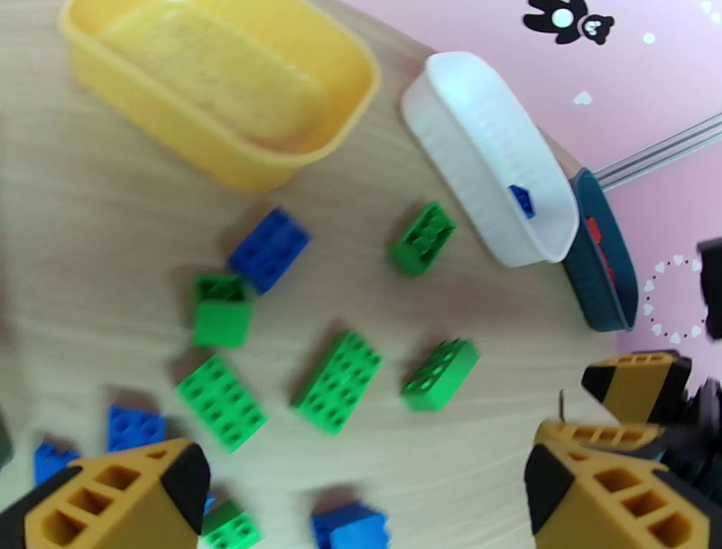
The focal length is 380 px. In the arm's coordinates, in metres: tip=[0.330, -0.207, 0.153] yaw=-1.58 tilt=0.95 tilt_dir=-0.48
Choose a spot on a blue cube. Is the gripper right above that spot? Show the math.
Blue cube: at (352, 526)
Where the gripper would land: (242, 432)
Gap right in the image ≈ 0.065 m
Gap up in the image ≈ -0.060 m
Image right, in the arm's axes = (cos(yaw), sin(yaw)) = (cos(-1.58), sin(-1.58)) = (-0.009, -1.000)
Image up, in the arm's axes = (-sin(yaw), cos(yaw)) = (1.000, -0.009)
Move = gap right · image right + gap up · image up = 0.065 · (-0.009, -1.000) + (-0.060) · (1.000, -0.009) = (-0.061, -0.064) m
New position = tip + move = (0.330, -0.207) + (-0.061, -0.064) = (0.269, -0.271) m
Length of the move = √((-0.061)² + (-0.064)²) = 0.088 m
Lined up (within 0.02 m)? 0.088 ≥ 0.02, so no
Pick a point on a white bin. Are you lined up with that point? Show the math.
White bin: at (467, 134)
Where the gripper would land: (242, 432)
Gap right in the image ≈ 0.155 m
Gap up in the image ≈ 0.241 m
Image right, in the arm's axes = (cos(yaw), sin(yaw)) = (cos(-1.58), sin(-1.58)) = (-0.009, -1.000)
Image up, in the arm's axes = (-sin(yaw), cos(yaw)) = (1.000, -0.009)
Move = gap right · image right + gap up · image up = 0.155 · (-0.009, -1.000) + 0.241 · (1.000, -0.009) = (0.240, -0.157) m
New position = tip + move = (0.330, -0.207) + (0.240, -0.157) = (0.570, -0.364) m
Length of the move = √(0.240² + (-0.157)²) = 0.287 m
Lined up (within 0.02 m)? 0.287 ≥ 0.02, so no
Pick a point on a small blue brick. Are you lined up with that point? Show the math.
Small blue brick: at (264, 255)
Where the gripper would land: (242, 432)
Gap right in the image ≈ 0.006 m
Gap up in the image ≈ 0.105 m
Image right, in the arm's axes = (cos(yaw), sin(yaw)) = (cos(-1.58), sin(-1.58)) = (-0.009, -1.000)
Image up, in the arm's axes = (-sin(yaw), cos(yaw)) = (1.000, -0.009)
Move = gap right · image right + gap up · image up = 0.006 · (-0.009, -1.000) + 0.105 · (1.000, -0.009) = (0.105, -0.007) m
New position = tip + move = (0.330, -0.207) + (0.105, -0.007) = (0.435, -0.214) m
Length of the move = √(0.105² + (-0.007)²) = 0.105 m
Lined up (within 0.02 m)? 0.105 ≥ 0.02, so no
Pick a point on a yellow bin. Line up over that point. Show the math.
Yellow bin: at (254, 88)
Where the gripper would land: (242, 432)
Gap right in the image ≈ -0.022 m (measured parallel to the ground, though from here the point appears right of the landing spot)
Gap up in the image ≈ 0.251 m
Image right, in the arm's axes = (cos(yaw), sin(yaw)) = (cos(-1.58), sin(-1.58)) = (-0.009, -1.000)
Image up, in the arm's axes = (-sin(yaw), cos(yaw)) = (1.000, -0.009)
Move = gap right · image right + gap up · image up = -0.022 · (-0.009, -1.000) + 0.251 · (1.000, -0.009) = (0.251, 0.020) m
New position = tip + move = (0.330, -0.207) + (0.251, 0.020) = (0.581, -0.187) m
Length of the move = √(0.251² + 0.020²) = 0.252 m
Already lined up (within 0.02 m)? 0.252 ≥ 0.02, so no
